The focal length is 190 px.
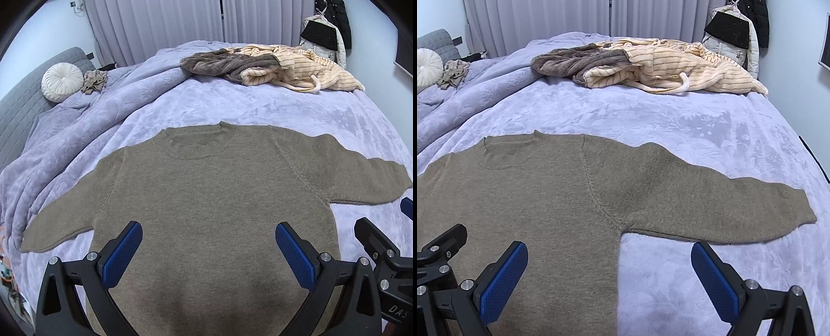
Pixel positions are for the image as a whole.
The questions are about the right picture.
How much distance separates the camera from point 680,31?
53.32 inches

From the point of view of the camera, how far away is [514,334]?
12.7 centimetres

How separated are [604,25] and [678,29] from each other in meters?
0.63

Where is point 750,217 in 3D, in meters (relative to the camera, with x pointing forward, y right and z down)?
(0.249, 0.200, 0.071)

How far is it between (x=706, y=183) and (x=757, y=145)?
20.0 cm

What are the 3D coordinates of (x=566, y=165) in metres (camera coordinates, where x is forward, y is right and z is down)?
(0.310, -0.093, -0.004)

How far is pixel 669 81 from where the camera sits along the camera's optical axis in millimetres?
532

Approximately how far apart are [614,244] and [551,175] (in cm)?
15.2

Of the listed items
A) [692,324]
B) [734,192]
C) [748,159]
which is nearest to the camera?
[692,324]

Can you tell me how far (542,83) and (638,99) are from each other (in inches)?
13.84

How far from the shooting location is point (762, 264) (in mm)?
196

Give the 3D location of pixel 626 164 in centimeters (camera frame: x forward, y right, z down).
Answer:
(30.8, 0.5, -0.5)

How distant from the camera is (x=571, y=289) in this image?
0.590 ft

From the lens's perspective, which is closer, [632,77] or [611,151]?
[611,151]

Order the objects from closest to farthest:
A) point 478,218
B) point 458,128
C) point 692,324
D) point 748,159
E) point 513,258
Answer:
point 513,258 < point 692,324 < point 478,218 < point 748,159 < point 458,128

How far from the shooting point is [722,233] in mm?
234

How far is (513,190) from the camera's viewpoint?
0.900 ft

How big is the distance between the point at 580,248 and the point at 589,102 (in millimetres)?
335

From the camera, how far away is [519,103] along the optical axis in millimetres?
470

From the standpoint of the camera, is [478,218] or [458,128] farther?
[458,128]

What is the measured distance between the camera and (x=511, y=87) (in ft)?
1.73

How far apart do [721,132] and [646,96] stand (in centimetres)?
20.4
